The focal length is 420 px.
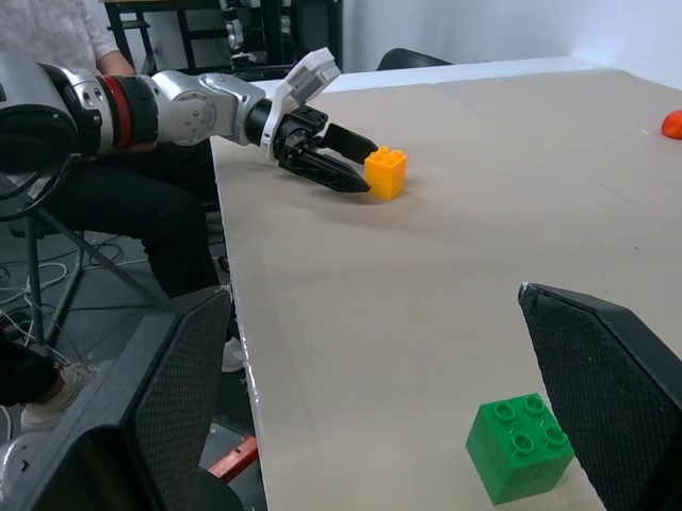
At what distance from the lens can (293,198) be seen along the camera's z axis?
1.367 feet

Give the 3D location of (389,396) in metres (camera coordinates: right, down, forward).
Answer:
(0.030, 0.080, 0.238)

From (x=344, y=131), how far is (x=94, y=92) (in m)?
0.23

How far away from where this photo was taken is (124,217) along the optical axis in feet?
2.91

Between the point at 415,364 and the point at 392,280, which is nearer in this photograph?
the point at 415,364

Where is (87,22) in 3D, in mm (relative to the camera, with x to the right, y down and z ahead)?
(-559, -524, 938)

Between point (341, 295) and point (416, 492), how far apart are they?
0.14 meters

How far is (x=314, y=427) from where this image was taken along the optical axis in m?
0.23

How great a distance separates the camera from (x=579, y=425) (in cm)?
7.8

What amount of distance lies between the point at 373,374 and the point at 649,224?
291 mm

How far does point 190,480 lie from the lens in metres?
0.07

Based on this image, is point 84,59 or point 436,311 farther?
point 84,59

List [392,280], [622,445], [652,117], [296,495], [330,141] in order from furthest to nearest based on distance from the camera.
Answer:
[652,117], [330,141], [392,280], [296,495], [622,445]

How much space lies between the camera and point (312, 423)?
0.23 metres

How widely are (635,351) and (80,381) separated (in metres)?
1.23

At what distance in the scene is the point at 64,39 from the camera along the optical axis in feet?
2.95

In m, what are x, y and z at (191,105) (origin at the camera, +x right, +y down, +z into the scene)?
(-0.137, -0.141, 0.396)

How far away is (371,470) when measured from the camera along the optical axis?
20.5cm

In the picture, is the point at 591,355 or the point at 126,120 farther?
the point at 126,120

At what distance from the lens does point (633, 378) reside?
64 millimetres

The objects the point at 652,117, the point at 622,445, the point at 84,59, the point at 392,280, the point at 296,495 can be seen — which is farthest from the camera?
the point at 84,59

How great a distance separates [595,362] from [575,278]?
26.9 cm

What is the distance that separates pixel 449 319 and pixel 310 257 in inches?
4.82
